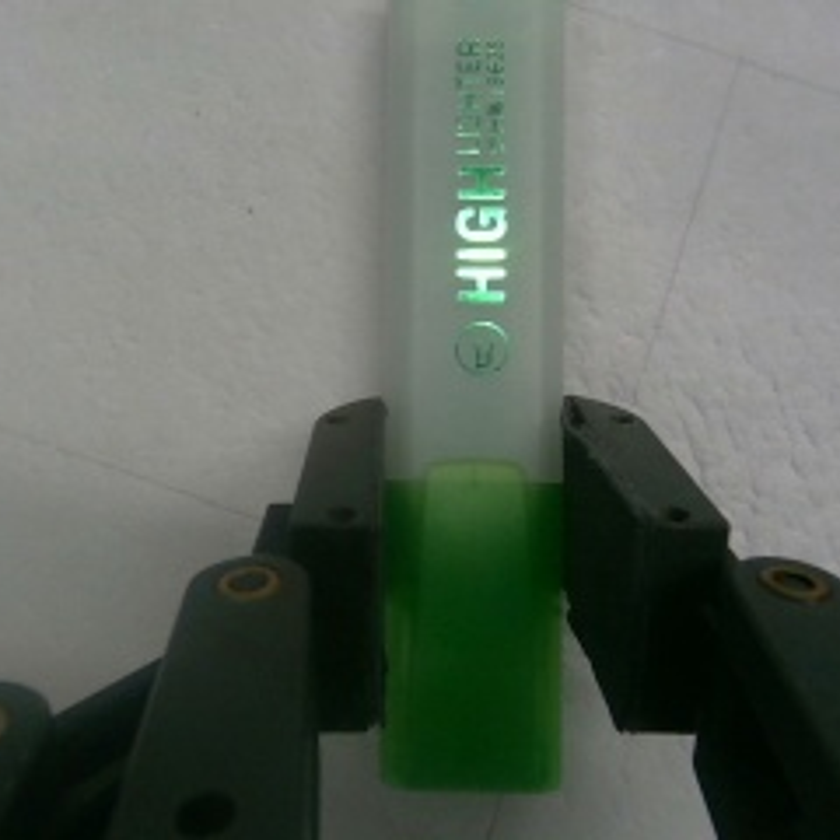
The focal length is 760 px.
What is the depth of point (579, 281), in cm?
11.5
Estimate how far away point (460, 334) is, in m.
0.086
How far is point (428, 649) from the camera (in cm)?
8.2
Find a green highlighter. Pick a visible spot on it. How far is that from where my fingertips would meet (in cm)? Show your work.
Where the fingertips would meet: at (464, 463), depth: about 11.2 cm
Green highlighter: at (474, 47), depth: about 9.2 cm
Ahead = object depth - fingertip depth = 9.2 - 11.2 = -2.0 cm
Right of the fingertips: about 0.0 cm
Down from the fingertips: about -5.2 cm
Total distance = sqrt(ahead^2 + right^2 + down^2) = sqrt((-2.0)^2 + 0.0^2 + (-5.2)^2) = 5.6 cm
